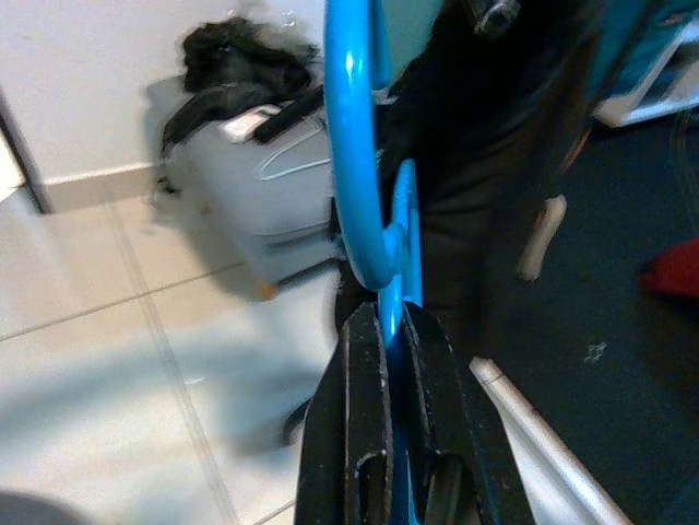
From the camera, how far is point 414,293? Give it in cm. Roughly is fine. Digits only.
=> 13
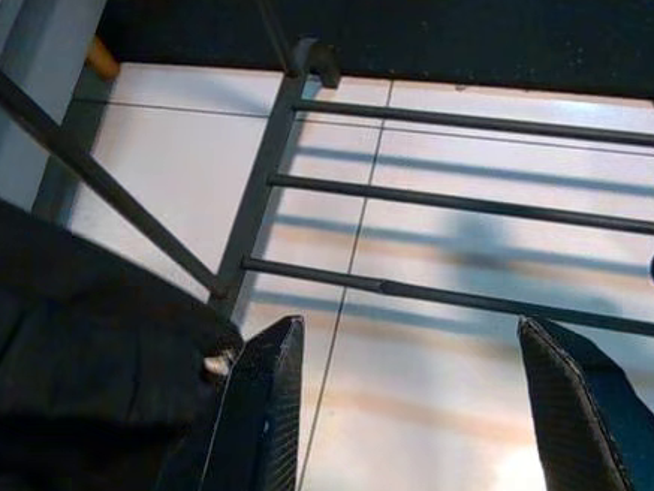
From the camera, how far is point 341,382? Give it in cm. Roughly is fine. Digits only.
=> 69
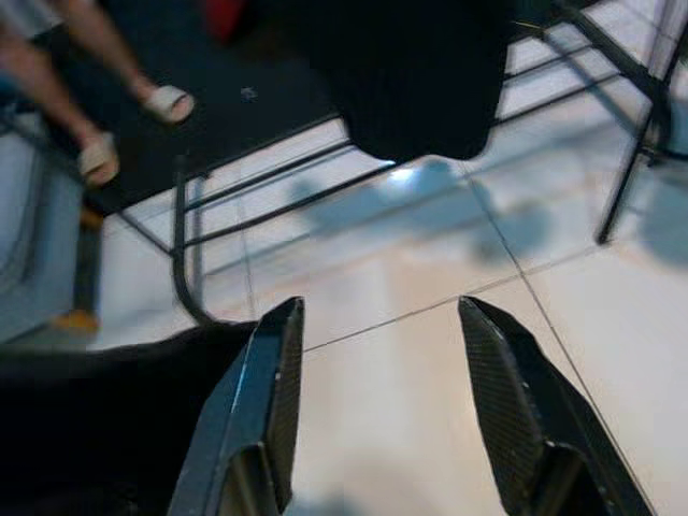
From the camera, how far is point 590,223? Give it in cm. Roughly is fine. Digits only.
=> 77
